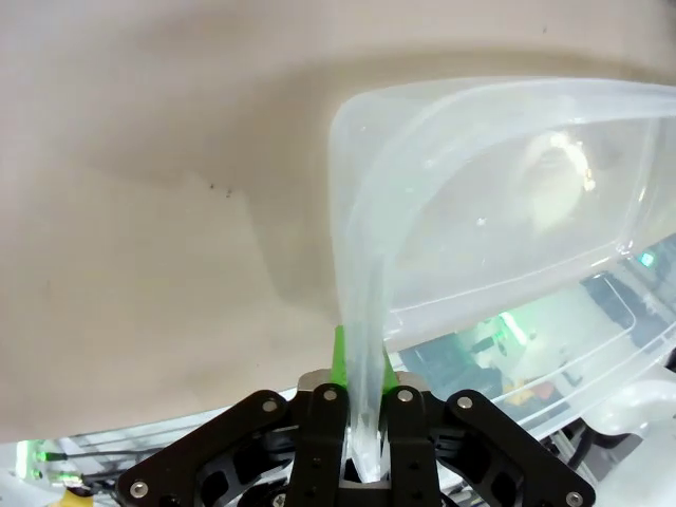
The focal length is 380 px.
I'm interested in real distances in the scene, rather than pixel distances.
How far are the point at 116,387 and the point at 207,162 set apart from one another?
0.16 m

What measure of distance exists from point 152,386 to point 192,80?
0.18m

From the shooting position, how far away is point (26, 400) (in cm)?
19.0

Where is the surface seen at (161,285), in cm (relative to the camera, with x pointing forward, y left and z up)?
(17.8, 8.9, -1.3)

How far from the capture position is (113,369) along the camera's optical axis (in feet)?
0.65

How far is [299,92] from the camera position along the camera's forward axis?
0.15 m

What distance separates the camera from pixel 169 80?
12.7cm

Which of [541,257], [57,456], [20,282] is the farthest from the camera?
[57,456]

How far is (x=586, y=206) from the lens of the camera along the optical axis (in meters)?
0.23

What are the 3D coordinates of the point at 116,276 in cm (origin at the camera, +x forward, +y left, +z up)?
(16.6, 10.9, -0.8)

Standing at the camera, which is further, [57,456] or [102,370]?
[57,456]

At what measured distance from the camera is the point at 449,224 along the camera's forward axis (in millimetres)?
212

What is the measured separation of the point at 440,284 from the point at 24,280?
0.24m

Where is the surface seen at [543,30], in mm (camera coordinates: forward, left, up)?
(157, -109, 122)

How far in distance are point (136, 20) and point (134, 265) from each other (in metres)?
0.11

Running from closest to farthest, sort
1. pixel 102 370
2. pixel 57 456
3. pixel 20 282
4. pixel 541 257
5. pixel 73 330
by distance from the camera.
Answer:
pixel 20 282
pixel 73 330
pixel 102 370
pixel 541 257
pixel 57 456

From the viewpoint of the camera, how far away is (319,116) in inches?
6.14

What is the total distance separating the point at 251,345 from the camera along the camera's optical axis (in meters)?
0.22

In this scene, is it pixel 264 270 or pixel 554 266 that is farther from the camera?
pixel 554 266

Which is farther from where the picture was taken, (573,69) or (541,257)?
(541,257)

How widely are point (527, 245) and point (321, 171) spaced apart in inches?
5.99

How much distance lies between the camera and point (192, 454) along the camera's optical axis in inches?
3.21

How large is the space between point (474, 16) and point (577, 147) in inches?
4.44
